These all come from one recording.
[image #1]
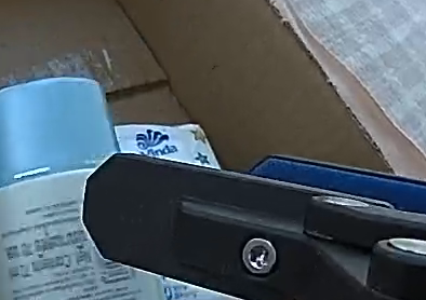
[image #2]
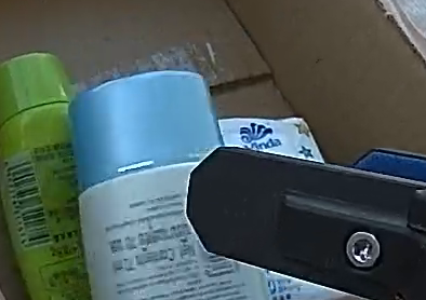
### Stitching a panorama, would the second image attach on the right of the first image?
no

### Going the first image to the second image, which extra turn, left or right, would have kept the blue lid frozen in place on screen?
right

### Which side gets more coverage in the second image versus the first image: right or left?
left

